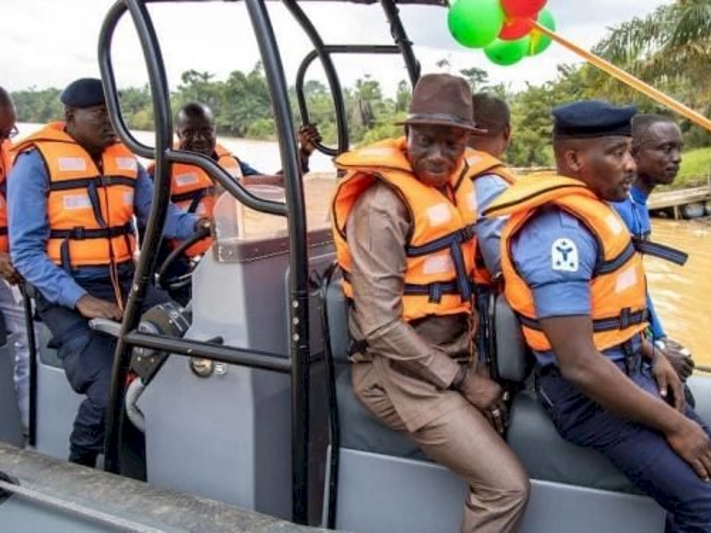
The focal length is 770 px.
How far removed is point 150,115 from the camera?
2.02 metres

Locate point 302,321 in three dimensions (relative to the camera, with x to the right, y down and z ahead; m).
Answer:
(-0.12, 0.13, 1.77)

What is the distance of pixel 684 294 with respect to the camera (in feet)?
29.8

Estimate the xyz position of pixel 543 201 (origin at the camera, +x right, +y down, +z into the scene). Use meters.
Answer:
(0.41, -0.14, 1.66)

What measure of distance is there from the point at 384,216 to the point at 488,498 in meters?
0.68

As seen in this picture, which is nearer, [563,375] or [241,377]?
[563,375]

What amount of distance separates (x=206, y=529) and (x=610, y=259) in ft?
3.47

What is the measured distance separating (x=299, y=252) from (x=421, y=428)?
50 centimetres

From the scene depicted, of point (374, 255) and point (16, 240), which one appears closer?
point (374, 255)

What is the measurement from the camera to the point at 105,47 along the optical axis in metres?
2.06

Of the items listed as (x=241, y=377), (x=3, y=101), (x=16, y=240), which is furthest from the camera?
(x=3, y=101)

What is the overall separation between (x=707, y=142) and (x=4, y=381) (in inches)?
1013

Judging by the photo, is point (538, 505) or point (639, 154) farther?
point (639, 154)

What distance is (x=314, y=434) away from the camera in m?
2.17

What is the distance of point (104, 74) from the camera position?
2.07 metres

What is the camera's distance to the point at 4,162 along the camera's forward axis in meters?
2.92

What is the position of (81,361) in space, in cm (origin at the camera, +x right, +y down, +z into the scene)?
(-82, 29, 234)

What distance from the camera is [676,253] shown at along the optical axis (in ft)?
5.98

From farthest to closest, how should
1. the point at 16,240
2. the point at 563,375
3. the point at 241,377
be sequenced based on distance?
the point at 16,240 > the point at 241,377 > the point at 563,375

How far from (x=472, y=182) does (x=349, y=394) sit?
0.72 metres

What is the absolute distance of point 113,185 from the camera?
8.35 ft

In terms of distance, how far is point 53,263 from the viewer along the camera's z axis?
2.39m

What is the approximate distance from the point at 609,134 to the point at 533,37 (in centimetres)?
175
